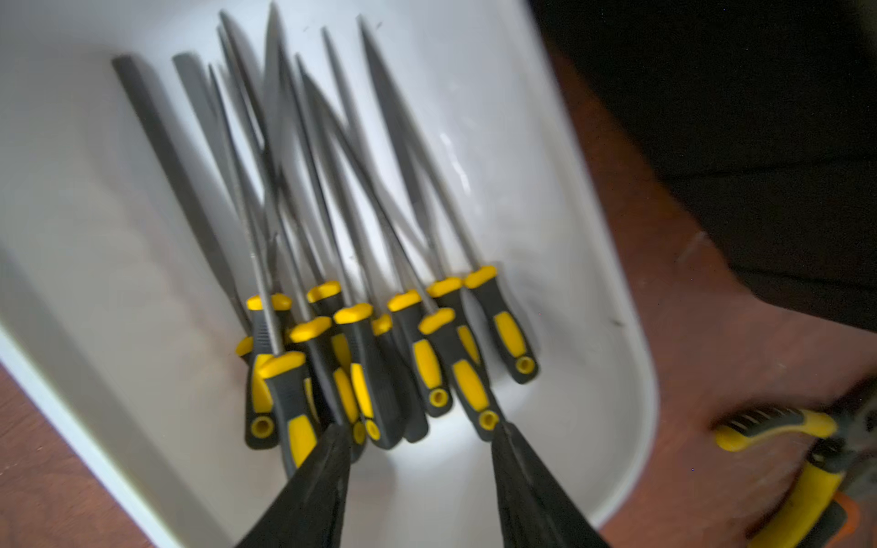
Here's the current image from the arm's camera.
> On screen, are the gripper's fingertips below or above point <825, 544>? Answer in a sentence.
In the picture, the gripper's fingertips are above point <825, 544>.
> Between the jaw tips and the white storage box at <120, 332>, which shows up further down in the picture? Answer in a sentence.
The jaw tips are further down in the picture.
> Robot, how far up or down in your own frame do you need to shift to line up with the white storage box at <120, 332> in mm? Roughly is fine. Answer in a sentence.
Measured in the wrist cam image, the white storage box at <120, 332>'s vertical distance from the end effector's aim line is 24 millimetres up.
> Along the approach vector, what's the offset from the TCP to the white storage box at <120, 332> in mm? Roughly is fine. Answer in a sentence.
The along-axis distance from the fingertips to the white storage box at <120, 332> works out to 21 millimetres.
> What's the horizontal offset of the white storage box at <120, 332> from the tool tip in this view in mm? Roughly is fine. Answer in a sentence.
In the left-right direction, the white storage box at <120, 332> is displaced from the claw by 106 millimetres to the left.
